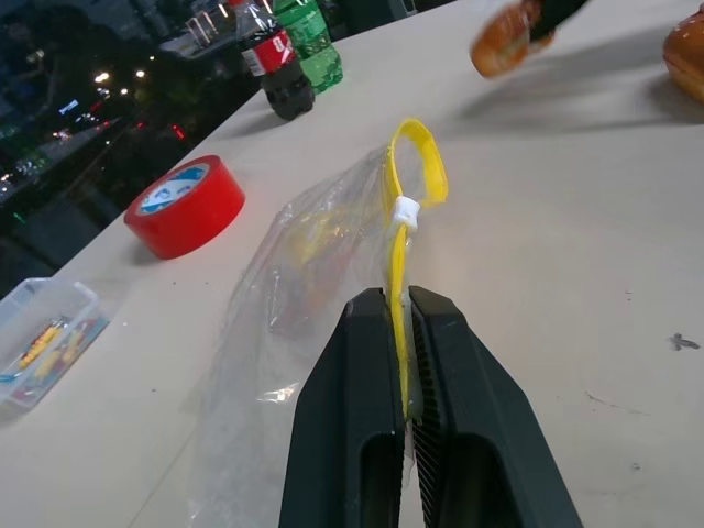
farthest of pixel (682, 134) and pixel (127, 279) = pixel (127, 279)
pixel (244, 211) vs pixel (255, 110) nearer camera = pixel (244, 211)
3D distance between pixel (682, 134) and pixel (616, 298) = 4.9 inches
larger camera distance pixel (413, 325) or pixel (616, 298) = pixel (616, 298)
pixel (73, 394) z distance from camera = 12.1 inches
